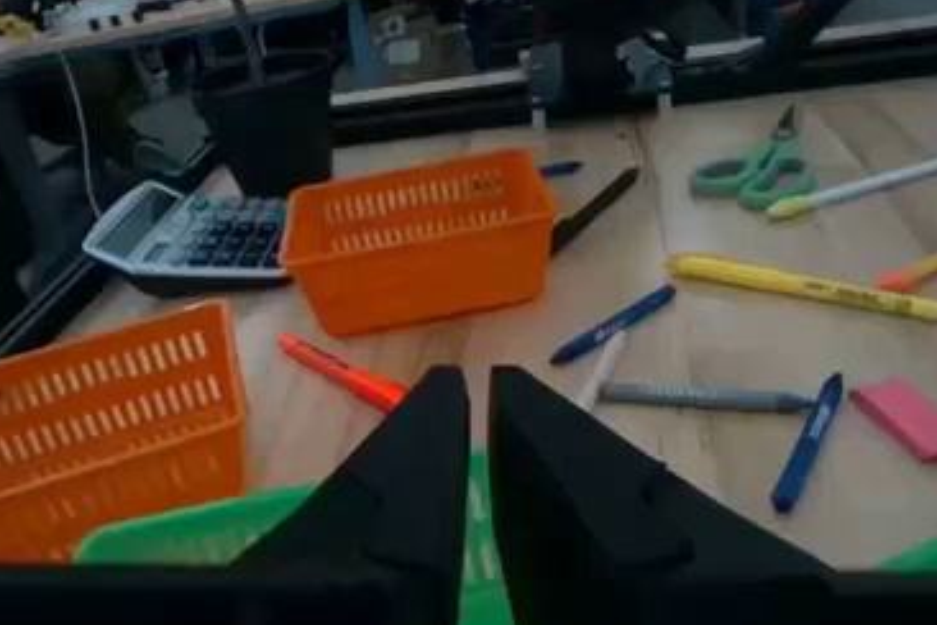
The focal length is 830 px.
From the camera's view, can you rule out the red pen located at (372, 388) being to the right of the pale white stick located at (618, 341)?
yes

Sliding the pale white stick located at (618, 341) straight sideways in the image until it meets the red pen located at (372, 388), which direction would it travel: right or left?
left

